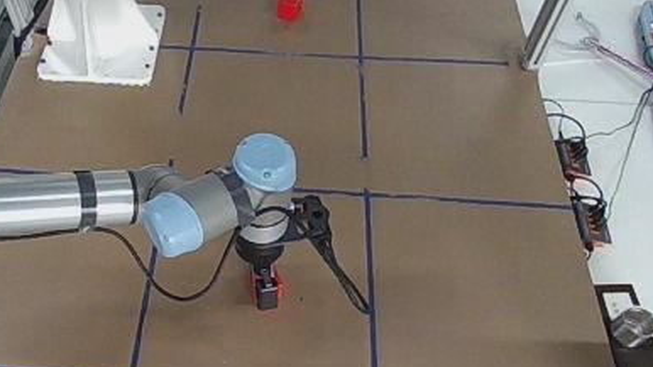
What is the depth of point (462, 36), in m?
1.51
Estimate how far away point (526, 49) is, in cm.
143.3
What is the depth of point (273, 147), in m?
0.76
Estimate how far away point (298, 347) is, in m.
1.06
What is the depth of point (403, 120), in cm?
135.2
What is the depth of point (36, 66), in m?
1.44
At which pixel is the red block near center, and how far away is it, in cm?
(290, 4), 151.8 cm
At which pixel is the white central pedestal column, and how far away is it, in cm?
(97, 32), 137.6 cm
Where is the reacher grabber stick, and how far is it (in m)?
(592, 41), 1.641 m
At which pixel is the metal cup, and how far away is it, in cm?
(631, 327), 108.5 cm
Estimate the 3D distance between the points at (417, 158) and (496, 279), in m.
0.30
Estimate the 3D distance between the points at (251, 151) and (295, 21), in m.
0.87
